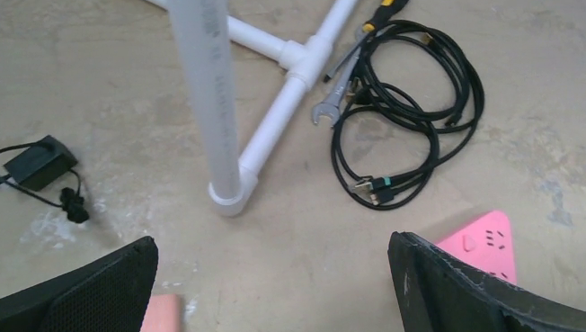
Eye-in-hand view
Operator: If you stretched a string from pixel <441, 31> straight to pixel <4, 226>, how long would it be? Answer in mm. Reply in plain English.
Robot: The distance is about 565 millimeters.
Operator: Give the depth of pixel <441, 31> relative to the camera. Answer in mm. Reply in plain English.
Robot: Its depth is about 534 millimeters.
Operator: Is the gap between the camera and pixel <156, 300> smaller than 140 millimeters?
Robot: no
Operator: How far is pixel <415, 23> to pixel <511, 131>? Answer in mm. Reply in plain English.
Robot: roughly 184 millimeters
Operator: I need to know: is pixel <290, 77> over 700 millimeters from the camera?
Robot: no
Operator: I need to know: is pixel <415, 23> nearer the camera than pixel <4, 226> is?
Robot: no
